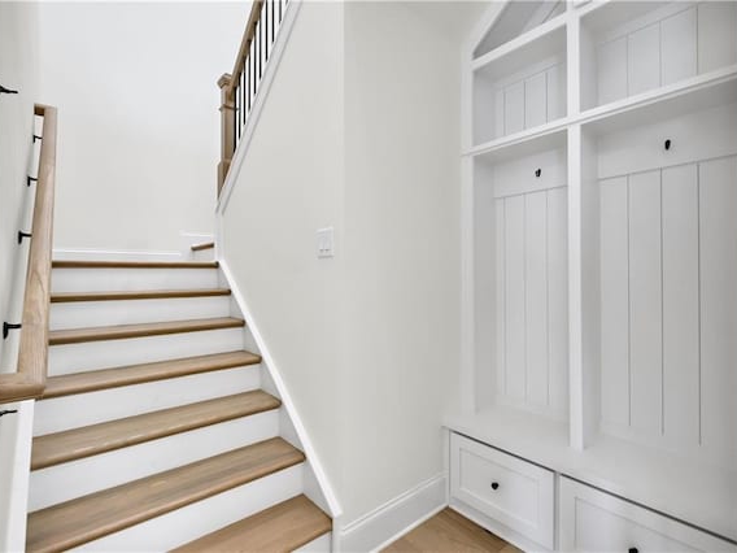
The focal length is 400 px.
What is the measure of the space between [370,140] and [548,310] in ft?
3.76

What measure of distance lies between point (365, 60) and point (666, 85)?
3.84ft

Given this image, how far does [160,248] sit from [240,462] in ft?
7.65

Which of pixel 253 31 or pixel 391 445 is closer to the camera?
pixel 391 445

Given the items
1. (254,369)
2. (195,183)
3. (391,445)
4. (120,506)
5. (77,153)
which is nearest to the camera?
(120,506)

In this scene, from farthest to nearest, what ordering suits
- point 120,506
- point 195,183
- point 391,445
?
point 195,183, point 391,445, point 120,506

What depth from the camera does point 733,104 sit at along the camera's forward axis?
1.39 meters

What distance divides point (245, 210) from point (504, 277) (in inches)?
58.6

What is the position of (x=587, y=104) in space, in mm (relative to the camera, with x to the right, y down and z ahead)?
(895, -703, 1612)

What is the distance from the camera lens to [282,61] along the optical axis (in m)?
1.94

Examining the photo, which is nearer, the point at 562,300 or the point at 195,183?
the point at 562,300

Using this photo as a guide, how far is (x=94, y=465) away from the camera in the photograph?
1.45 metres

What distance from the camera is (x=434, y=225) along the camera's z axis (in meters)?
1.86

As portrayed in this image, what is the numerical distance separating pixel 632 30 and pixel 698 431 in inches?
63.2

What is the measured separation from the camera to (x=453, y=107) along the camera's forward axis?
1946 millimetres

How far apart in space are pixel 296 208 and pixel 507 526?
5.35ft

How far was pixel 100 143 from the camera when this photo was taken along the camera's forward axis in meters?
3.11

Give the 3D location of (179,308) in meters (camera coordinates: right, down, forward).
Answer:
(-1.07, 0.18, 2.28)

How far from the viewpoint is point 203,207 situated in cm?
360

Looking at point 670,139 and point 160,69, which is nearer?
point 670,139

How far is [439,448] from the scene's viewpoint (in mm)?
1889

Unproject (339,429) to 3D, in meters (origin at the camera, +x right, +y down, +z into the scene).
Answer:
(-0.11, 0.60, 1.57)

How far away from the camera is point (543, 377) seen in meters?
1.91
